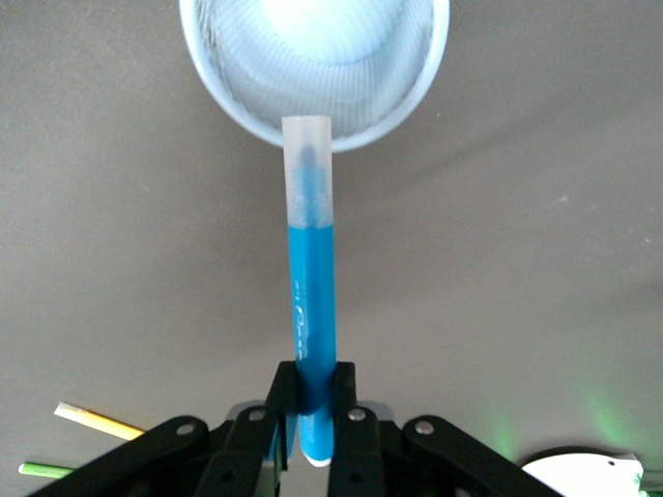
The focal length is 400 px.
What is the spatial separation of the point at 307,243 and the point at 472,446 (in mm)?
76

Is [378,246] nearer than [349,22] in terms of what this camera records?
No

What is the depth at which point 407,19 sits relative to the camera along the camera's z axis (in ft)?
0.631

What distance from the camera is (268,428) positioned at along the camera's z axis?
114 millimetres

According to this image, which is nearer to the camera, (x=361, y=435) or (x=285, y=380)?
(x=361, y=435)

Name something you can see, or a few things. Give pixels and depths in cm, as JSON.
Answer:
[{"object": "blue cup", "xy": [316, 62], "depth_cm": 22.6}, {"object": "blue marker", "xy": [311, 300], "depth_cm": 13.9}]

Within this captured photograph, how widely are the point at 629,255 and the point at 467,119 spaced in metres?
0.189

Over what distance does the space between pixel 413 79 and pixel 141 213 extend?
0.803ft

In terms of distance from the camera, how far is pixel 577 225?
0.304 m

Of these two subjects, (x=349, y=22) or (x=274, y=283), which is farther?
(x=274, y=283)

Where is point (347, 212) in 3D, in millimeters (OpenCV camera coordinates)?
(10, -28, 306)

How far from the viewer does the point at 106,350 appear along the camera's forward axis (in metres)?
0.446

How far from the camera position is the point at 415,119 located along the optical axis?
255mm

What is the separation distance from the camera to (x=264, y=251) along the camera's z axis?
335 millimetres

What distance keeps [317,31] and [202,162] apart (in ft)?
0.394

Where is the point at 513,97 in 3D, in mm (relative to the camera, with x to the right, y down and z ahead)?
(109, -93, 243)

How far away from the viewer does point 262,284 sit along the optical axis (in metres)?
0.362

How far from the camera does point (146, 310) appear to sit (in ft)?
1.295
